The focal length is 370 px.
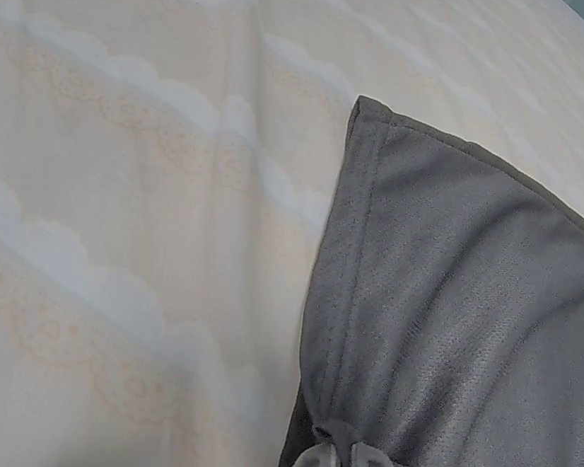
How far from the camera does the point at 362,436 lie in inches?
4.03

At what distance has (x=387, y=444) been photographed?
0.336ft

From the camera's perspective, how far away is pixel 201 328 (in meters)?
0.108

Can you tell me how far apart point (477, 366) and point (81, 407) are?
5.28 inches

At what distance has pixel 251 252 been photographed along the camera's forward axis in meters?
0.124

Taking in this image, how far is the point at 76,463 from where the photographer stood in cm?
8.0

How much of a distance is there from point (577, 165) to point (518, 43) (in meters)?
0.181

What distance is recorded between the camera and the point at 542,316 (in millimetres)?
149

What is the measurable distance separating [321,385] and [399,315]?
0.128 ft

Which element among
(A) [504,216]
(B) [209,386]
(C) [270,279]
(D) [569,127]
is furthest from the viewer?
(D) [569,127]

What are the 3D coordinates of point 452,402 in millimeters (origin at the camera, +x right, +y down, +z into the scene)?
(56, 60, 114)

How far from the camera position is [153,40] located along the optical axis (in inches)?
6.26

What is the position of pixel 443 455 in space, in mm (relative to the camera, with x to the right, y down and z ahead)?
(50, 75, 104)

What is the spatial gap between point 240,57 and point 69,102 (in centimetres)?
7.8

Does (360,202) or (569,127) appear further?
(569,127)

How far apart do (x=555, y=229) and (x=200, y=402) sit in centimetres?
20.7

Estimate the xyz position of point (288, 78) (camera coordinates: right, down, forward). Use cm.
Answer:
(-0.3, -7.5, 17.4)

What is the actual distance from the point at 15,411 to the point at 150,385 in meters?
0.039

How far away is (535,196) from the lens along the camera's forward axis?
7.46 inches

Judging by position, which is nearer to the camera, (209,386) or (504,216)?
(209,386)

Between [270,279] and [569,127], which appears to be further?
[569,127]

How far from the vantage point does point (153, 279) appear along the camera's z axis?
0.362 feet

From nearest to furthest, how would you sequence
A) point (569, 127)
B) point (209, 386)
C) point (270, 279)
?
point (209, 386) → point (270, 279) → point (569, 127)
